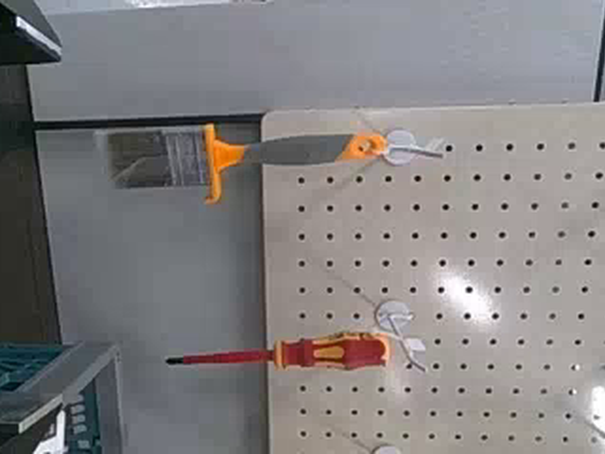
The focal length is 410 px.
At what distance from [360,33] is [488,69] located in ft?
0.453

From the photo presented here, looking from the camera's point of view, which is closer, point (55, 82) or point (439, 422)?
point (55, 82)

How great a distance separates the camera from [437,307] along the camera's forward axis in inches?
17.50

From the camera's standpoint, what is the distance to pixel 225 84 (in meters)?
0.435

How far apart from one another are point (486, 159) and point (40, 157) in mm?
478

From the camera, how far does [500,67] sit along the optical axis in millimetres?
440

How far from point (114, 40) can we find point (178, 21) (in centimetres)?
7.3

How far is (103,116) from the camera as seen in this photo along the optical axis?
440 mm

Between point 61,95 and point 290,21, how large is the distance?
263mm

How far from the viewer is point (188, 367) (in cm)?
48.8

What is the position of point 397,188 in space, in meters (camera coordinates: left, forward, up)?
(-0.094, 0.421, 0.039)

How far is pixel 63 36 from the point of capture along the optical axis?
1.389 feet

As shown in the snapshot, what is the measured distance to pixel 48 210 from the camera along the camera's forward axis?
0.455 m

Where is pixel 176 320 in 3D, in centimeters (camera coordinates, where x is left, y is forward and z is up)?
(15.0, 47.6, -11.2)

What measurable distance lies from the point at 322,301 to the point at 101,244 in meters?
0.263

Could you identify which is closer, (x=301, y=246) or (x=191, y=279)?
(x=301, y=246)

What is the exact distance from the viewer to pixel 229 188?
447 mm

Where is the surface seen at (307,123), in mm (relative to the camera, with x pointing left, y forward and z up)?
(-3, 407, 102)

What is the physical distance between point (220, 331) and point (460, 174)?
314 mm

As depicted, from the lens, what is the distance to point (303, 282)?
0.440m
